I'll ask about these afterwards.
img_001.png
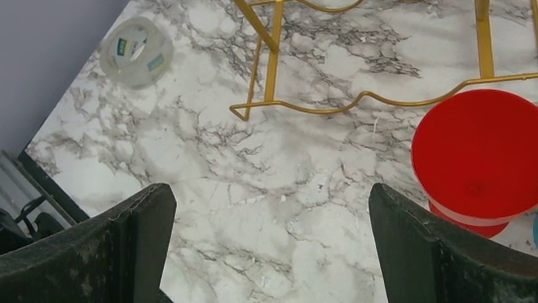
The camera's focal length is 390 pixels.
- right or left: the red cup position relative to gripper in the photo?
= right
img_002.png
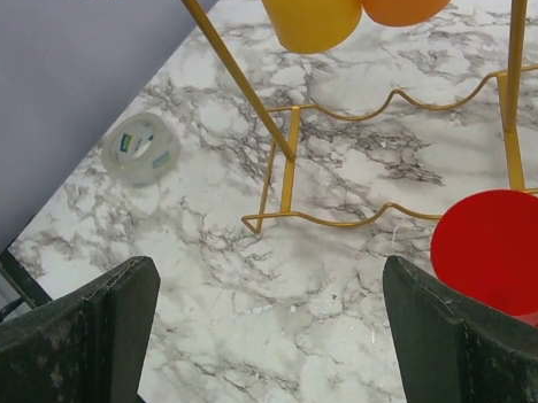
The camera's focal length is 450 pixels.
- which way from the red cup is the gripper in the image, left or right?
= left
